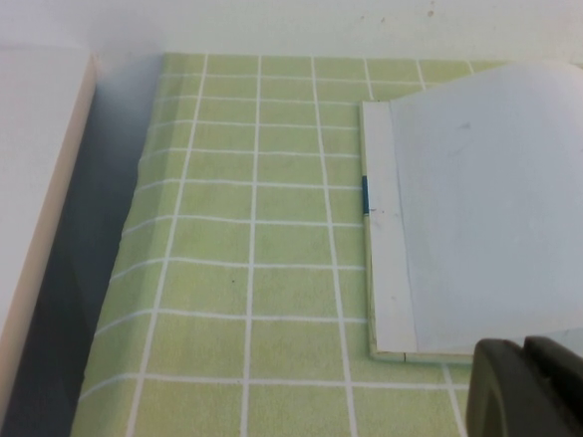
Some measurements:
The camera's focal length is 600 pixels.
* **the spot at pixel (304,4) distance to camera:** 53 centimeters
